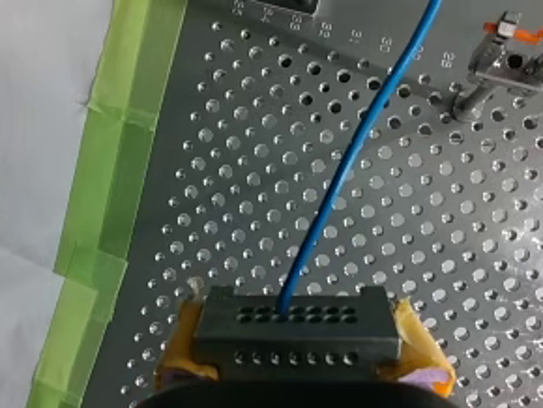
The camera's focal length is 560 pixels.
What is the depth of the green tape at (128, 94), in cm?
40.4
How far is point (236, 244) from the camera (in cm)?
38.5
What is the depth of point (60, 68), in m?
0.394
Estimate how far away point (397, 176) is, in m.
0.367
